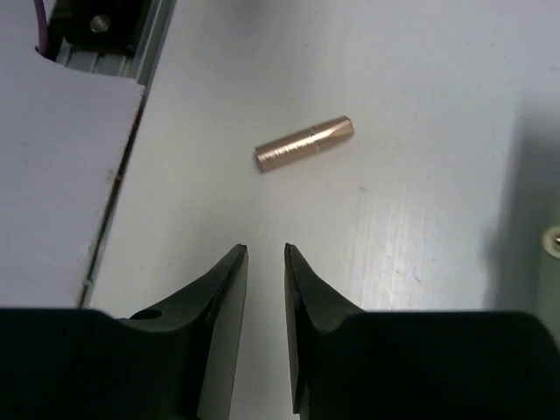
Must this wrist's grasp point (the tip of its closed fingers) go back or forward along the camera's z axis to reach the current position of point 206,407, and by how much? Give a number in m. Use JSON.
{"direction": "back", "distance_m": 0.070}

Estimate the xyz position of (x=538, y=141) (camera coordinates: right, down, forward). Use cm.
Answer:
(20.5, -5.9, 26.8)

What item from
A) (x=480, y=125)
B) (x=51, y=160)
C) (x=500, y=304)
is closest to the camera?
(x=500, y=304)

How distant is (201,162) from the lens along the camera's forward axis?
0.957 ft

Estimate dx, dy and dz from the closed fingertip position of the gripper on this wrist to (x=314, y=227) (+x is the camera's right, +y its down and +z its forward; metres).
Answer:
(0.034, -0.007, 0.123)

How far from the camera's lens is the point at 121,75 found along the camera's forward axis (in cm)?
31.5

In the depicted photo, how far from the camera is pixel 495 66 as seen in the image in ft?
0.93

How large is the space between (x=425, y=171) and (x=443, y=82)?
8.0 cm

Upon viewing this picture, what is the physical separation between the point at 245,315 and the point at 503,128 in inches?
10.00

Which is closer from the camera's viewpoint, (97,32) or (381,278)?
(381,278)

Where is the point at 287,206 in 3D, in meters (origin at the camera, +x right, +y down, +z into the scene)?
(0.006, -0.007, 0.277)

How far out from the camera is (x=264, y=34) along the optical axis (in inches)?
12.19

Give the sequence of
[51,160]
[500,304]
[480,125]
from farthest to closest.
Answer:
1. [51,160]
2. [480,125]
3. [500,304]

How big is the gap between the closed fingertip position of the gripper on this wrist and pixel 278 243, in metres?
0.12

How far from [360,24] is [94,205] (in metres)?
0.28

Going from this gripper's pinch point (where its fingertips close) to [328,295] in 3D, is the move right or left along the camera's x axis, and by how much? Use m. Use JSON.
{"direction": "right", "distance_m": 0.019}

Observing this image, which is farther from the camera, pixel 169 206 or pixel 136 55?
pixel 136 55

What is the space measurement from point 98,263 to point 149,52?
0.20m

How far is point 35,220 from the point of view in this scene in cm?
29.2

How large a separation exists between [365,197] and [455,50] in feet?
0.50

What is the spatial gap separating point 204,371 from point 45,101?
0.34 m

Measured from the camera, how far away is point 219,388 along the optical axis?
0.306 ft

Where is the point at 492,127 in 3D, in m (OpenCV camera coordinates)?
(0.171, -0.071, 0.274)

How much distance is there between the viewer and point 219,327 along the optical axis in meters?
0.09

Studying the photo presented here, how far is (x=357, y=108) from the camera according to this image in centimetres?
28.8

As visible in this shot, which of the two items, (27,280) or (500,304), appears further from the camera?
(27,280)

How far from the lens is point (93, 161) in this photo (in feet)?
0.97
